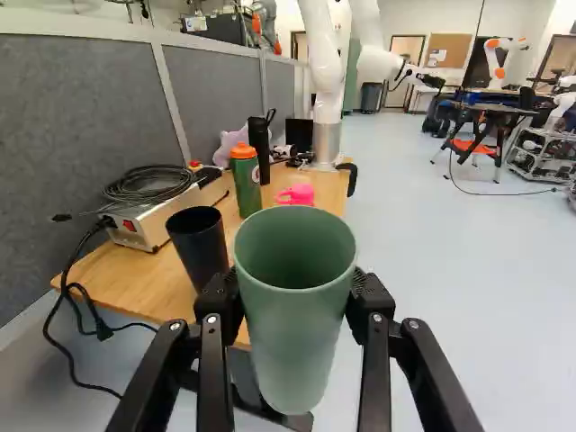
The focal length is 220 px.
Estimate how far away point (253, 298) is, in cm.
10.8
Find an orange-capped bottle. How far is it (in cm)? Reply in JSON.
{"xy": [246, 184], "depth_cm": 59.7}
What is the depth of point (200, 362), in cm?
9.9
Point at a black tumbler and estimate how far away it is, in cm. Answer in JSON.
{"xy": [201, 244], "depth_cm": 33.6}
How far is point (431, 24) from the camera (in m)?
5.572
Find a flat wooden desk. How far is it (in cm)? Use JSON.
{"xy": [135, 278], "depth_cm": 46.4}
